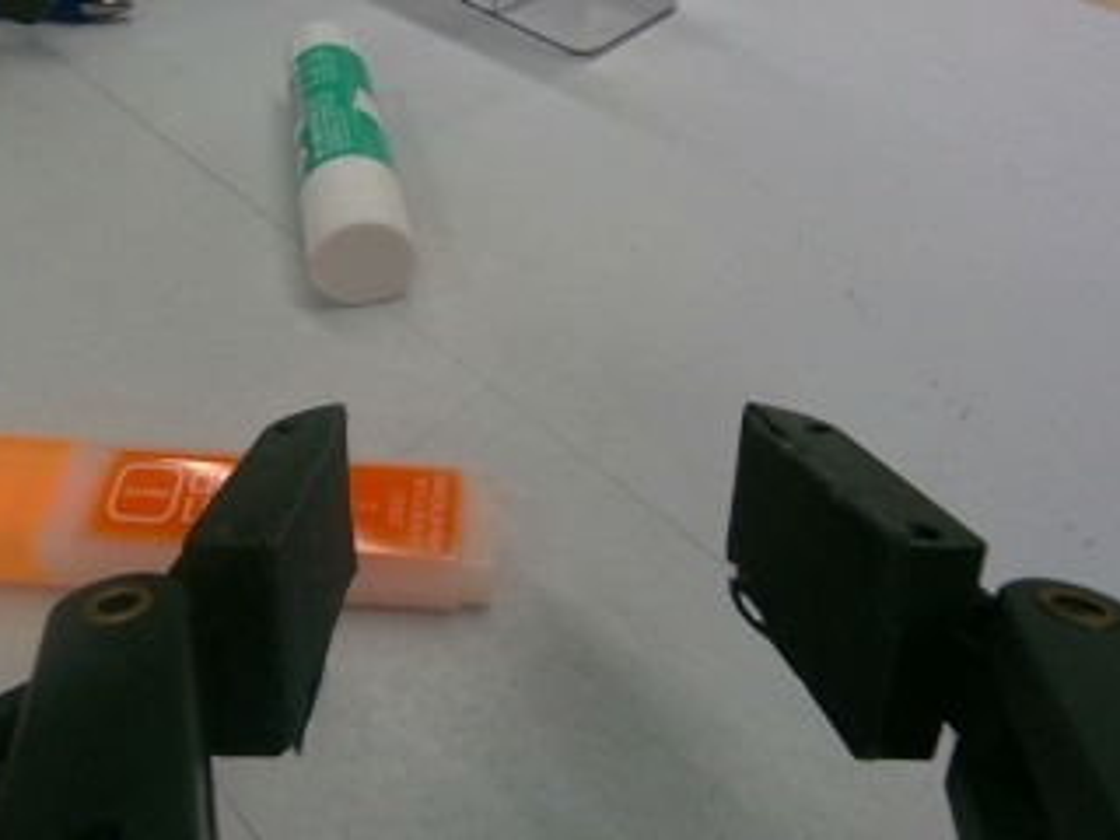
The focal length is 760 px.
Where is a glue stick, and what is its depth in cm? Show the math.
Pixel: (355, 218)
Endpoints: (299, 170), (389, 155)
Size in pixels = sqrt((389 - 299)^2 + (170 - 155)^2) = 91 px
True size ≈ 2.2 cm
Depth = focal length * true size / size in pixels = 760 * 2.2 / 91 = 18.4 cm
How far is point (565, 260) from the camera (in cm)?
20.0
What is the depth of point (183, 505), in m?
0.135
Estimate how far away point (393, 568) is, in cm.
13.3
